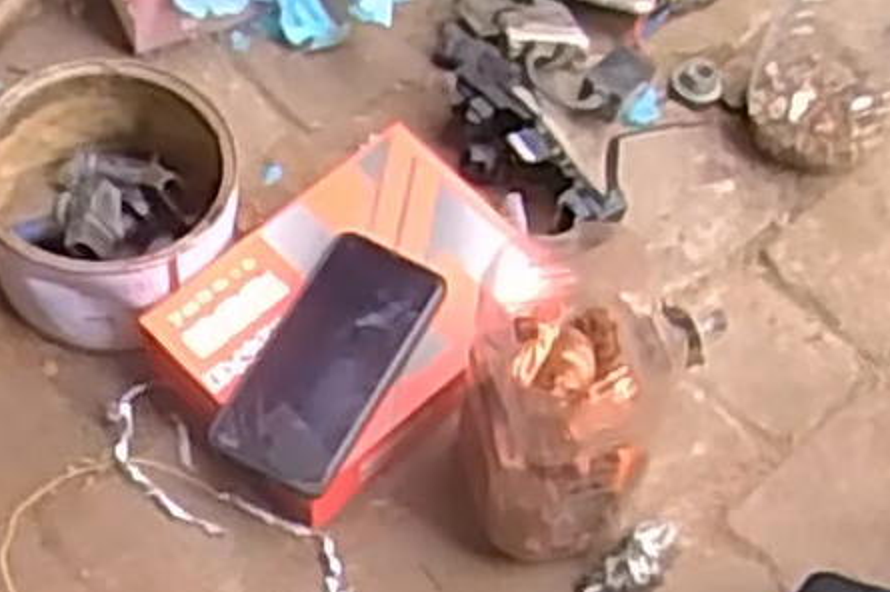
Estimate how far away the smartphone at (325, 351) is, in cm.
81.2
